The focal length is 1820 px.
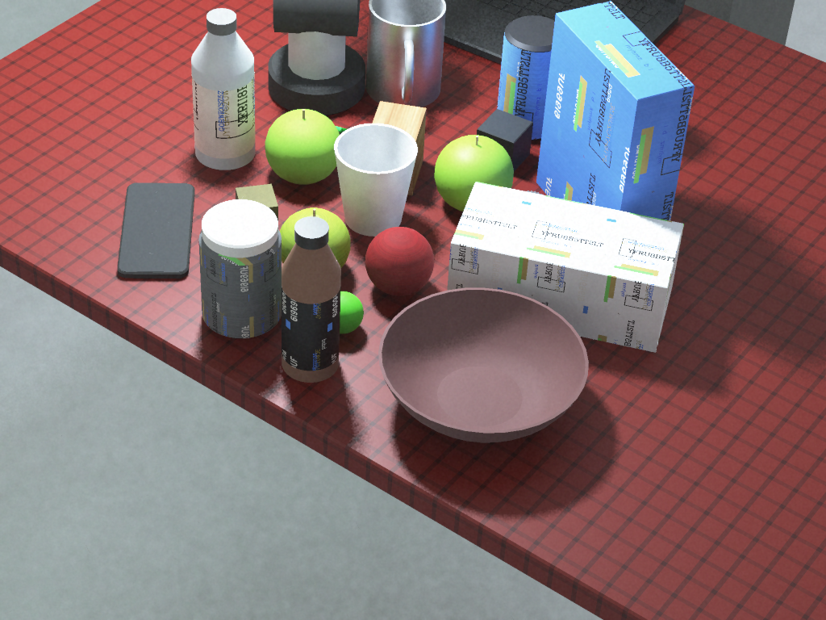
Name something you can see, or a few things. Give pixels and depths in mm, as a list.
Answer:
- bowl (483, 363): 1698 mm
- block (509, 134): 1900 mm

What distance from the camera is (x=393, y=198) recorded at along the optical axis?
180.2cm

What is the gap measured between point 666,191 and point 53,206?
0.617 metres

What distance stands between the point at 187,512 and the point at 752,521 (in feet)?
4.353

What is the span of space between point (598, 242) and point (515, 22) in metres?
0.321

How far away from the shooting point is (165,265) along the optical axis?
1.776 meters

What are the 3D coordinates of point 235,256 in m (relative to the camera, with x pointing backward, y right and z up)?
(-1.643, -0.161, 0.048)

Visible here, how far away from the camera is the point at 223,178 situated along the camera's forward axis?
74.61 inches

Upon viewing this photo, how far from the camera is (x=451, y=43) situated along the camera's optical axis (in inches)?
82.45

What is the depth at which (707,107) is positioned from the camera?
202.8 centimetres

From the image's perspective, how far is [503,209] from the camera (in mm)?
1745

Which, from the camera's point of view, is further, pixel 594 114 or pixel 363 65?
pixel 363 65

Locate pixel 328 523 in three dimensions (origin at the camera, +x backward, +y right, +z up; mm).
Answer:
(-2729, -126, -320)

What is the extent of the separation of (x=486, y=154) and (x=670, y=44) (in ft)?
1.314

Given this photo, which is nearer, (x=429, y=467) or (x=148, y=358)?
(x=429, y=467)

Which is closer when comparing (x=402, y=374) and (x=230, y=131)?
(x=402, y=374)

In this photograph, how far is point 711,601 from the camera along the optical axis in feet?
4.941

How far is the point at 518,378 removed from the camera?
66.36 inches
